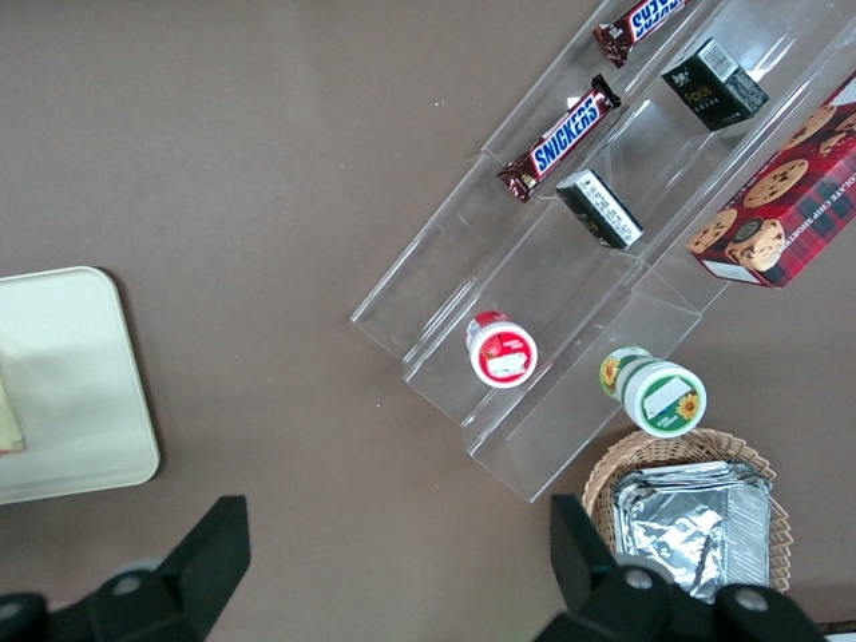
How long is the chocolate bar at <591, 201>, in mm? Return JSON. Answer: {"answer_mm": 77}
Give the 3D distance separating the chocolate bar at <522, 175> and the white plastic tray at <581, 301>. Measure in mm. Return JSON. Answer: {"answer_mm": 172}
